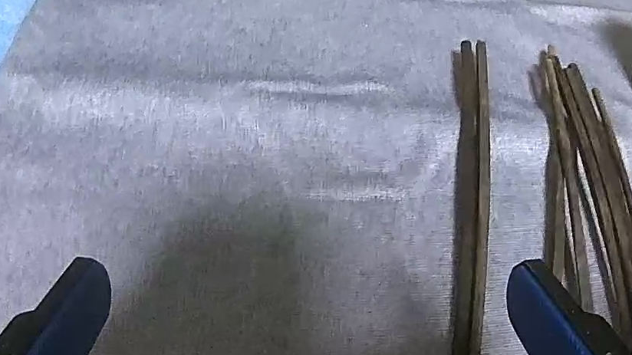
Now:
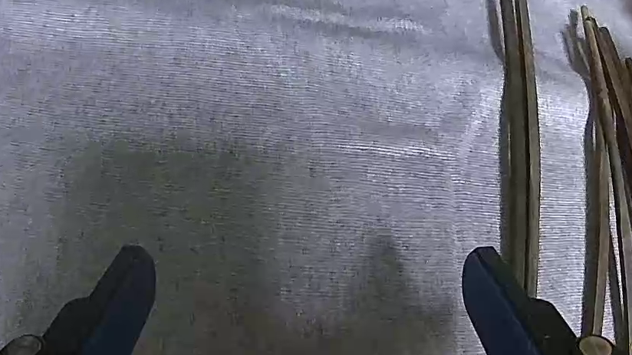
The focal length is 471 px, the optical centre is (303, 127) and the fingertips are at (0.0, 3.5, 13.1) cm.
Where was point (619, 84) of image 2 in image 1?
[583, 115]
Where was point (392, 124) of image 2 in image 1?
[352, 173]
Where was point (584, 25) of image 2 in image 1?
[547, 64]
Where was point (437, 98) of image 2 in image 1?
[395, 147]
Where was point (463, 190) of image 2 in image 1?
[416, 225]
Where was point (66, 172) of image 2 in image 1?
[88, 223]
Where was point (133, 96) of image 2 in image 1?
[139, 163]
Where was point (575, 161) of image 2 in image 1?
[534, 191]
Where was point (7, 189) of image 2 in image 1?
[42, 238]
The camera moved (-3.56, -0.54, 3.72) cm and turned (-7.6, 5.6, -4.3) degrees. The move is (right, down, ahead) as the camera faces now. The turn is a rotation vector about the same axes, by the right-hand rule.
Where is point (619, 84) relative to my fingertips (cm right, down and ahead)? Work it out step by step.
Match in image 1: (583, 115)
Lens distortion: too large to triangulate
Estimated depth: about 22.2 cm
Right of the camera: about 17.8 cm
Down from the camera: about -2.4 cm
Offset = (right, down, depth) - fingertips = (17.8, -2.4, 22.2) - (0.0, 3.5, 13.1) = (17.8, -5.9, 9.1) cm
Would closing now pinch that exact spot? no
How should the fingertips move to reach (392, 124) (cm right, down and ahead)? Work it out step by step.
Match in image 1: (352, 173)
Lens distortion: small
Without the rotation = (352, 173) rotated by (7.6, -5.6, 4.3) degrees = (304, 112)
Disparity in x = 304 - 392 = -88 px
Pixels from centre = 304 - 303 = 1 px
Depth = (focal length * move right - pixels from centre * move ahead) / disparity = (471 * (-3.56) - 1 * 3.72) / (-88) = (-1676.76 - 3.72) / (-88) = -1680.48 / (-88) = 19.1 cm
Right of the camera = (x - centre x) * depth / focal length = (392 - 303) * 19.1 / 471 = 3.6 cm
Down from the camera = (y - centre y) * depth / focal length = (124 - 127) * 19.1 / 471 = -0.1 cm
Offset = (right, down, depth) - fingertips = (3.6, -0.1, 19.1) - (0.0, 3.5, 13.1) = (3.6, -3.6, 6.0) cm
Would closing now pinch that exact spot? no
